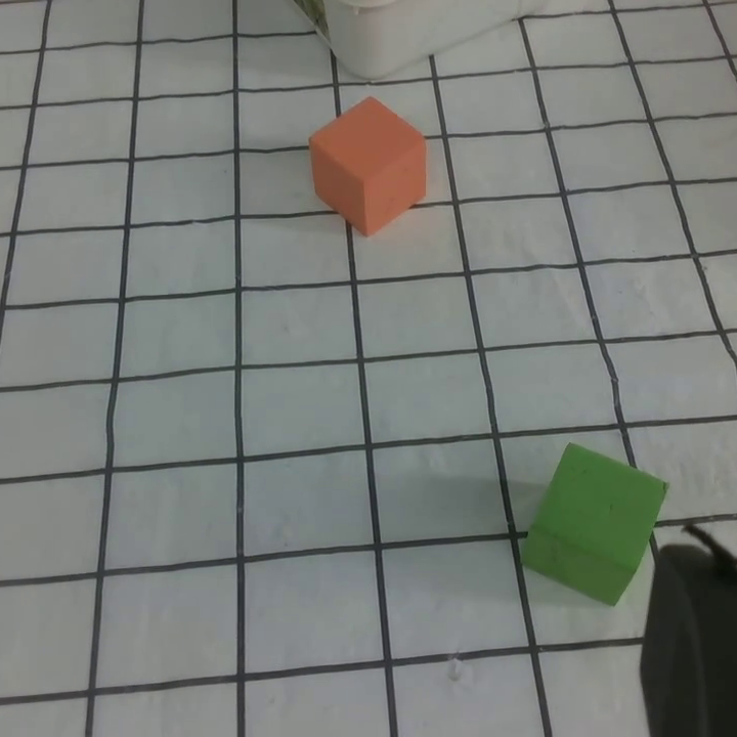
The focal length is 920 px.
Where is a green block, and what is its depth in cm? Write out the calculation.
Location: (595, 522)
Endpoints: (566, 586), (620, 462)
Apparent span = √((620 − 566)² + (586 − 462)²) = 135 px
Actual span ≈ 4.6 cm
Depth = focal length × actual span / apparent span = 920 × 4.6 / 135 = 31.3 cm
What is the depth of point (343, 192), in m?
0.387
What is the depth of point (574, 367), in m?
0.362
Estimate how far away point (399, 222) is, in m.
0.402
